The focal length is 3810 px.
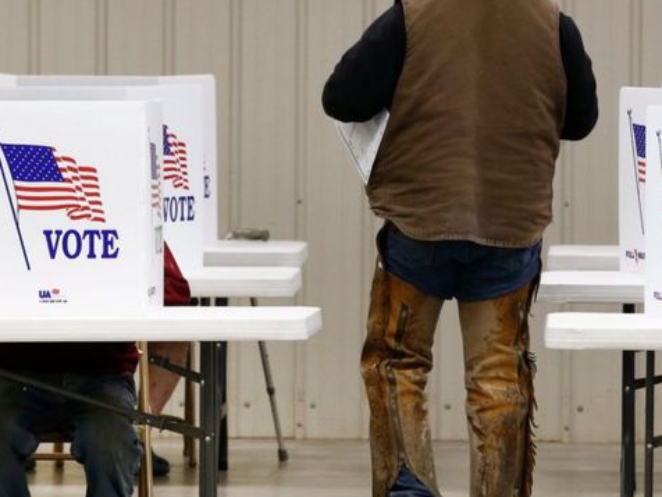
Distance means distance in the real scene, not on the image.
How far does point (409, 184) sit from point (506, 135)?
26 centimetres

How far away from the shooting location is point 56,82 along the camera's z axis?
11701 mm

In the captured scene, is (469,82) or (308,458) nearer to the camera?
(469,82)

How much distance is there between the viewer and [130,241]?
8.10 meters

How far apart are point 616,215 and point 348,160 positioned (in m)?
1.04

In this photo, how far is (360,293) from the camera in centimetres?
1459

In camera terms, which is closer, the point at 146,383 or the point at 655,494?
the point at 146,383

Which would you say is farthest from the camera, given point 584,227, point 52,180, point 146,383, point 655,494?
point 584,227

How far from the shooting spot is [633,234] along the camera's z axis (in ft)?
35.5

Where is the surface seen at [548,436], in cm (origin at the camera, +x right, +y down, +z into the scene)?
(83, 72, 1452)

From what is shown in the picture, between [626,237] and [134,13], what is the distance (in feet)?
13.4

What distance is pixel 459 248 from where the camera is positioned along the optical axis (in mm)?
9113

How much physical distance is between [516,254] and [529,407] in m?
0.46

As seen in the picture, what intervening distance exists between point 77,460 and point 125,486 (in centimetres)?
17

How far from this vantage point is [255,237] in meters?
13.4

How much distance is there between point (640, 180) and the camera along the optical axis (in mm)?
10604

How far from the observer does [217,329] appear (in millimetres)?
7825

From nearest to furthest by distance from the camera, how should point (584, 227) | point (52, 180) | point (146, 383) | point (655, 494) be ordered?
point (52, 180)
point (146, 383)
point (655, 494)
point (584, 227)

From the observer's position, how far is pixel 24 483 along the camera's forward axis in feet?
28.7

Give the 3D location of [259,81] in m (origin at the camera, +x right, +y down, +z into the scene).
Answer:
(-0.27, -0.63, 14.48)

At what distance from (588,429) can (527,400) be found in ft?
16.7

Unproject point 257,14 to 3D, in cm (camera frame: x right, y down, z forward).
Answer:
(-28, -89, 1447)

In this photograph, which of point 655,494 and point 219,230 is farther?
point 219,230
